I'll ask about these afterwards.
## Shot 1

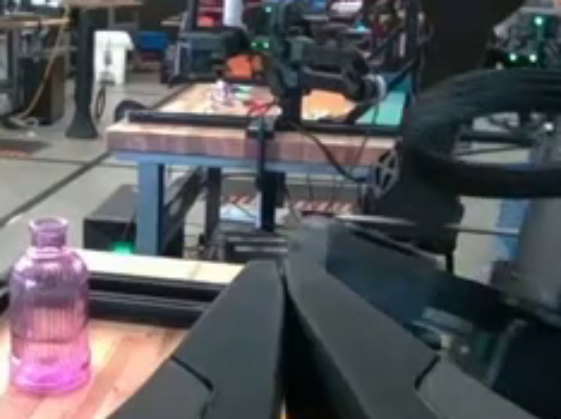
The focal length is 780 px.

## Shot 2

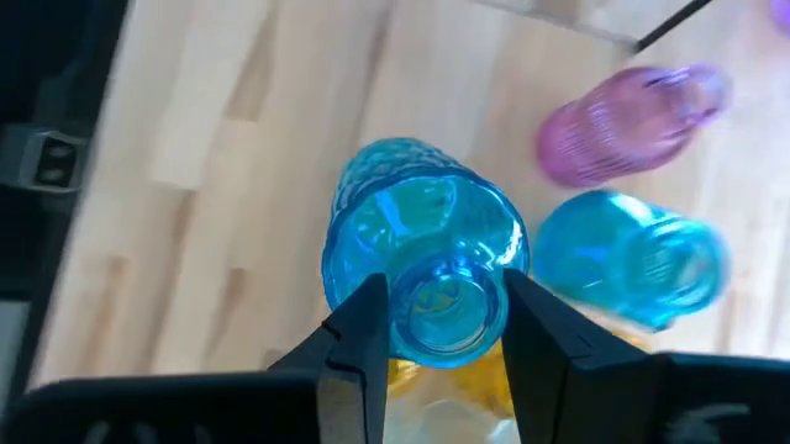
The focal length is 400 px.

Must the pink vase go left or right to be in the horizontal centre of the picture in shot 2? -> Left.
